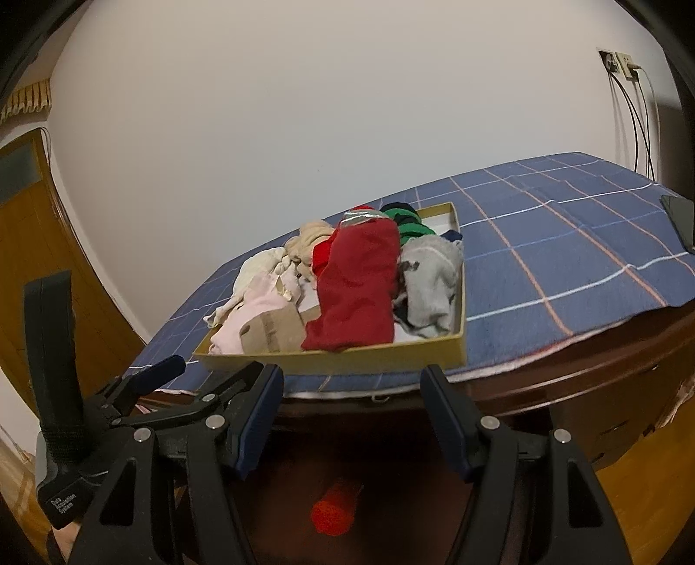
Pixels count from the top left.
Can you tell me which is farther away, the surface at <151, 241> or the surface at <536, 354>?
The surface at <151, 241>
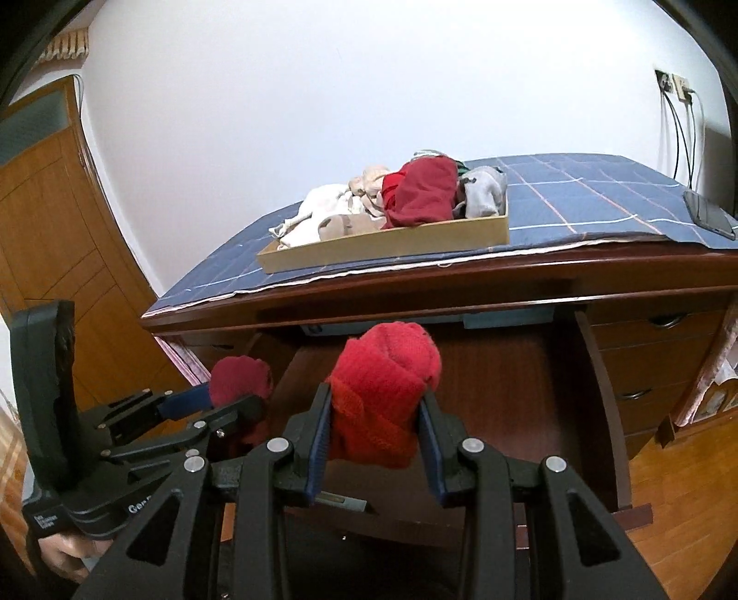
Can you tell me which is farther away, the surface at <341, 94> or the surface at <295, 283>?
The surface at <341, 94>
